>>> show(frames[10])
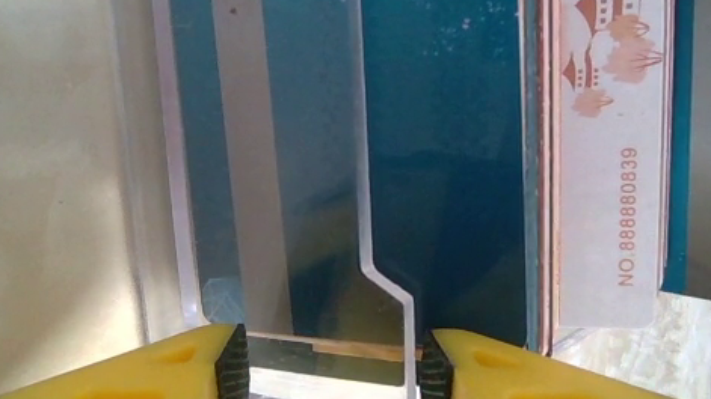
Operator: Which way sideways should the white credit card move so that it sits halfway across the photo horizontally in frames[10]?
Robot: Left
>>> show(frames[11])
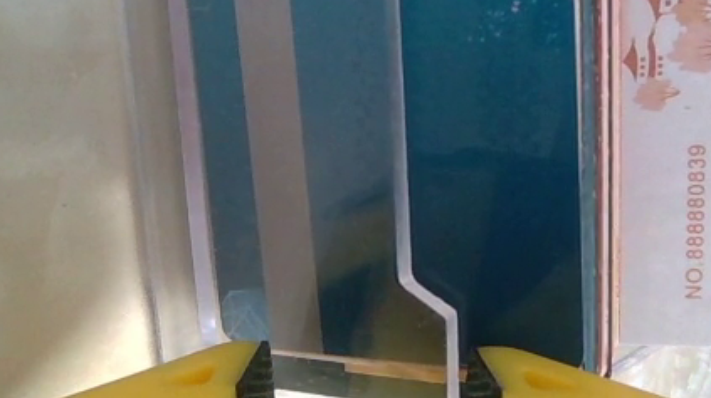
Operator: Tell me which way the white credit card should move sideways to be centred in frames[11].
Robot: Left
